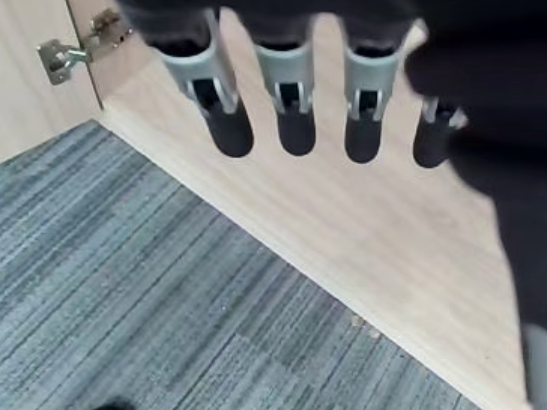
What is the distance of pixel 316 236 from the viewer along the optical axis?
547 millimetres

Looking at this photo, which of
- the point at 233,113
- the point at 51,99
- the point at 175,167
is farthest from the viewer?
the point at 175,167

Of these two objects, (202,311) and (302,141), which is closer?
(302,141)

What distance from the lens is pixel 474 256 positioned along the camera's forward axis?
1.843ft

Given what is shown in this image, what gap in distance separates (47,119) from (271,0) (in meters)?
0.534

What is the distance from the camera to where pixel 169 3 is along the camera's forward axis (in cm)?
9.9

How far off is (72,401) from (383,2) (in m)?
0.582

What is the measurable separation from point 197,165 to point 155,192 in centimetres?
8.8

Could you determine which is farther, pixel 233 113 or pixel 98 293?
pixel 98 293

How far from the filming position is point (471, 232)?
1.881ft

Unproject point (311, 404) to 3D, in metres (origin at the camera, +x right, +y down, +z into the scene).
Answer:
(0.048, 0.256, 0.568)

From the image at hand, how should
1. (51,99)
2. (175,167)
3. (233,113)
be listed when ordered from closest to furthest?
(233,113)
(51,99)
(175,167)

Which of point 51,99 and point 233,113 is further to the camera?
point 51,99

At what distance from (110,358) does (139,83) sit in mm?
320

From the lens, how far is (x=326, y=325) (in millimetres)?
606

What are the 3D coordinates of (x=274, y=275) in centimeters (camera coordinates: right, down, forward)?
(0.2, 9.5, 61.8)

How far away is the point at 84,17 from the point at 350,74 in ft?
1.314

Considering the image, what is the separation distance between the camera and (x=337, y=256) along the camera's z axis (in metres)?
0.542

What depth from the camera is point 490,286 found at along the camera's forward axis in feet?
1.807

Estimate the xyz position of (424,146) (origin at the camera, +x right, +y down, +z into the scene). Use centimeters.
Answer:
(5.0, -2.0, 14.7)

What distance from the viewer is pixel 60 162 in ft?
2.056

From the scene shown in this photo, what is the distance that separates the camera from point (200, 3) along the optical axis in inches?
3.72

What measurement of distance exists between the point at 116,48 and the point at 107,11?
0.054 m
